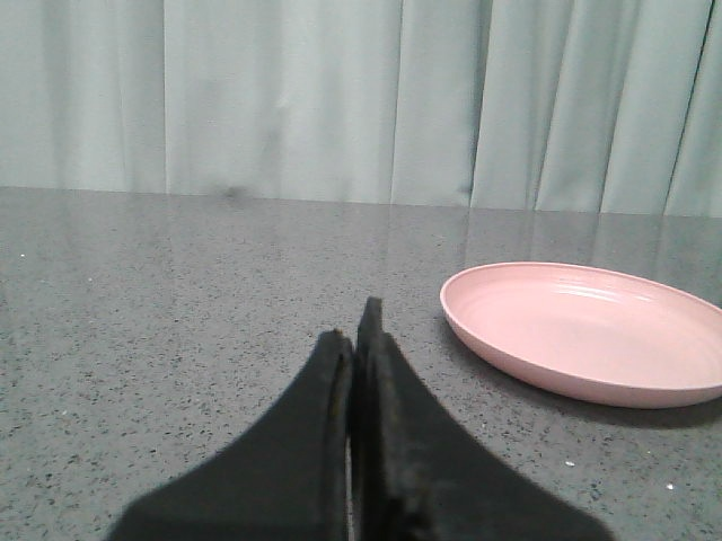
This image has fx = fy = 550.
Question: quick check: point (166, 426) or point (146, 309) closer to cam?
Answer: point (166, 426)

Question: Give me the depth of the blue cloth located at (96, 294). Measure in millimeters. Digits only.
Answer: Blue cloth not found.

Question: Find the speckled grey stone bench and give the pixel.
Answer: (170, 293)

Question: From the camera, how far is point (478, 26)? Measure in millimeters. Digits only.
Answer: 724

